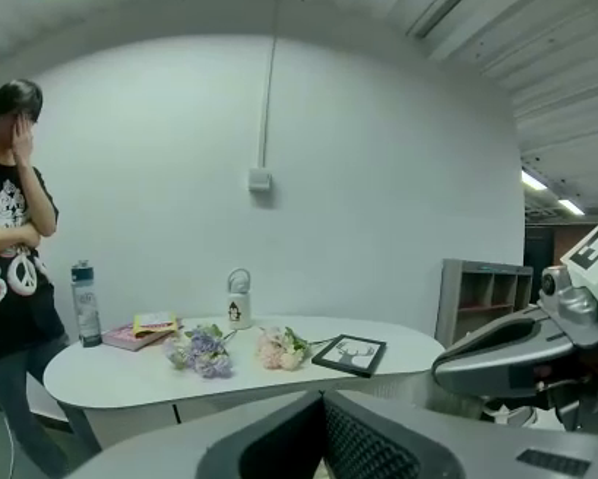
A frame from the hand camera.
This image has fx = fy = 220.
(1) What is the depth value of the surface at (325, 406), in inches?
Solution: 3.5 inches
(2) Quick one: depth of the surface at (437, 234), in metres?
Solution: 1.057 metres
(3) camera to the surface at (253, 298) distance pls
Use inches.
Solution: 35.3 inches
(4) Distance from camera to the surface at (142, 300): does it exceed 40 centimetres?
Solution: yes
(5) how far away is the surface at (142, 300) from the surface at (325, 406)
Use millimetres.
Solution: 1015 millimetres
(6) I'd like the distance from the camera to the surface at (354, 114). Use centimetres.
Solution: 102.1 centimetres
